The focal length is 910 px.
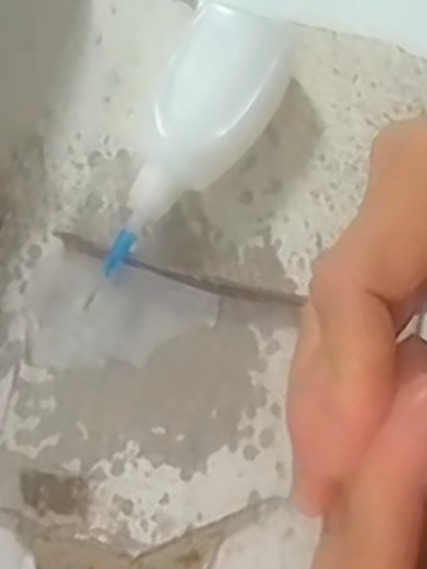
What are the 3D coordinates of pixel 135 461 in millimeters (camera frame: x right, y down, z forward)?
(-26, 60, 320)

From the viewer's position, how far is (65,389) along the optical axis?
12.75 inches

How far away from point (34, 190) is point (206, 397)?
0.098 metres

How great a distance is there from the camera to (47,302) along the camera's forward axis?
1.074 feet

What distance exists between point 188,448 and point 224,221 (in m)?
0.081

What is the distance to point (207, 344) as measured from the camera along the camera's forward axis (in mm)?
324

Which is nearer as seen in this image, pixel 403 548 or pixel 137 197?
pixel 403 548

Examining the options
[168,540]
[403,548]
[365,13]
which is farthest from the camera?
[365,13]

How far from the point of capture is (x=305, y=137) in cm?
33.9

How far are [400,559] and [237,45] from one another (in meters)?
0.189

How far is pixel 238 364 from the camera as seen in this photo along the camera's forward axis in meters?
0.323

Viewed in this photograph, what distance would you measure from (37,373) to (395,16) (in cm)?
20.1

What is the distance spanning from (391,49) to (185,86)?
8.7 cm

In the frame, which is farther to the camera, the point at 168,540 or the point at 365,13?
the point at 365,13

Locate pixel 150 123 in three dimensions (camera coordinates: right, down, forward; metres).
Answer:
(-0.022, -0.056, 0.313)

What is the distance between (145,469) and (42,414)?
4.0 centimetres

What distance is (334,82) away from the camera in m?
0.341

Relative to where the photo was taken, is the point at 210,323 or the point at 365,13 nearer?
the point at 210,323

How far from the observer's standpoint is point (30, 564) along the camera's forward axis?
1.038 ft

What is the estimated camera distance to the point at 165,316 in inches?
12.80

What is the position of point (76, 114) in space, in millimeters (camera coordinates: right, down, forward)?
(-52, -64, 340)

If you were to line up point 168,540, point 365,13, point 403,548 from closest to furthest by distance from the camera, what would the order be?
point 403,548
point 168,540
point 365,13

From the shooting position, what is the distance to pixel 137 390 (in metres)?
0.324
